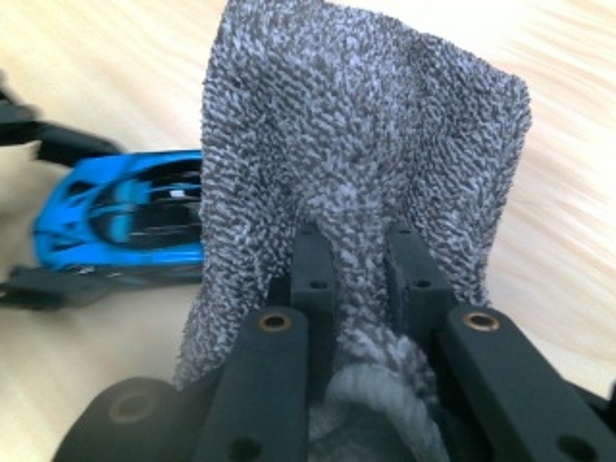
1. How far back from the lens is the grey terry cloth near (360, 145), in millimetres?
The camera is separated from the grey terry cloth near (360, 145) by 103 millimeters.
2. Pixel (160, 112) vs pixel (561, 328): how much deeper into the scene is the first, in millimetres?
The depth of pixel (160, 112) exceeds that of pixel (561, 328) by 67 millimeters.
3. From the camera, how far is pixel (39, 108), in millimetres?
The picture puts pixel (39, 108) at a depth of 257 millimeters.
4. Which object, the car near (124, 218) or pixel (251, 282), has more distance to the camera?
As for the car near (124, 218) and pixel (251, 282), the farther away is the car near (124, 218).
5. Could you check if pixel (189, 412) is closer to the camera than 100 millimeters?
Yes
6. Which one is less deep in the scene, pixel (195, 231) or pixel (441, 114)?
From the camera's viewpoint, the closer of pixel (195, 231) and pixel (441, 114) is pixel (441, 114).
